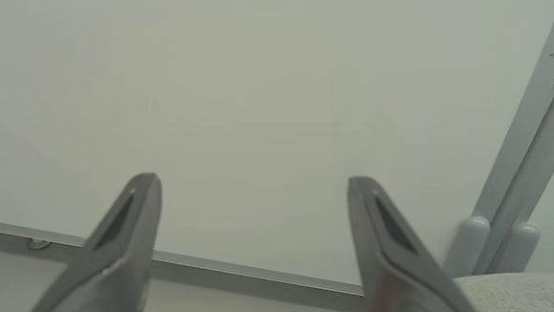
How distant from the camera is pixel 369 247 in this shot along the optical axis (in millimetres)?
92

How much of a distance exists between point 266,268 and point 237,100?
10.90 inches

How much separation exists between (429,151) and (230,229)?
0.298 metres

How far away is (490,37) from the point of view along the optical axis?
1.836 feet

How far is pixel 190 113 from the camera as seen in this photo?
0.613 m

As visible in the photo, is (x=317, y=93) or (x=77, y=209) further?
(x=77, y=209)

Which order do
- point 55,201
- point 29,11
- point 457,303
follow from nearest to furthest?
point 457,303 → point 29,11 → point 55,201

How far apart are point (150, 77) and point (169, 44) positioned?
0.168 ft

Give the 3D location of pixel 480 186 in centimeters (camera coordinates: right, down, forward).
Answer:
(26.9, 4.0, 64.7)

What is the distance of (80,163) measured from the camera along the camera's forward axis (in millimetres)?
654

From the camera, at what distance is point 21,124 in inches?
24.78

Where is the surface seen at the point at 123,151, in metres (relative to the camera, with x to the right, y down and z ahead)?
(-0.215, -0.006, 0.644)

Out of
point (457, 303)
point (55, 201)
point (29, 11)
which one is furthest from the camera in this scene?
point (55, 201)

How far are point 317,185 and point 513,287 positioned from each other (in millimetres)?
306

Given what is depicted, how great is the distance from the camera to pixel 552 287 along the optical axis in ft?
1.257

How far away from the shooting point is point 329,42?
1.858 ft

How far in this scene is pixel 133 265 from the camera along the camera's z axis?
3.37 inches

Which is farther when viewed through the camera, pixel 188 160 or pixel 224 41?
pixel 188 160

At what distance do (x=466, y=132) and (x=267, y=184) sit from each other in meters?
0.265

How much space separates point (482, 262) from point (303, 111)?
13.51 inches

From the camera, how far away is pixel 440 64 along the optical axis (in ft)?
1.888

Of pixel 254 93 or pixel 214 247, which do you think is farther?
pixel 214 247

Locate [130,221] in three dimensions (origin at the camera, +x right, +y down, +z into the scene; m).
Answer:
(-0.029, 0.013, 0.091)
